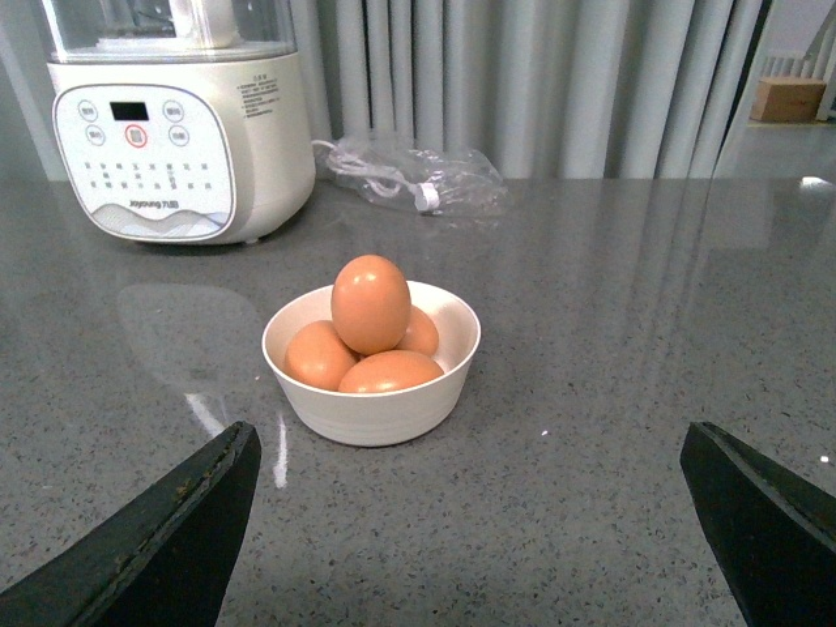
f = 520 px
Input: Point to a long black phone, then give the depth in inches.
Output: There isn't a long black phone in this view.
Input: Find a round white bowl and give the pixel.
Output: x=380, y=412
